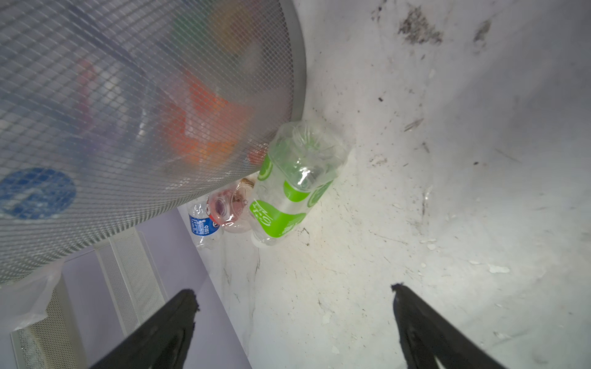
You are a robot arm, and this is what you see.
A cursor meant for the blue label at [204, 227] was placed on the green label at [294, 195] by mistake. Which direction, as seen in this photo, corrects it: right or left?

left

If you ran a tape measure from the lens to each object, which of the blue label at [204, 227] or the green label at [294, 195] would give the smaller reading?

the green label

If an ultrasonic sensor beside the lens pinged both, which echo would return first: the blue label at [204, 227] or the green label at [294, 195]?

the green label

Where would you grab the blue label at [204, 227], its right or left side, to pull it out toward the nearest side edge of the image?

left

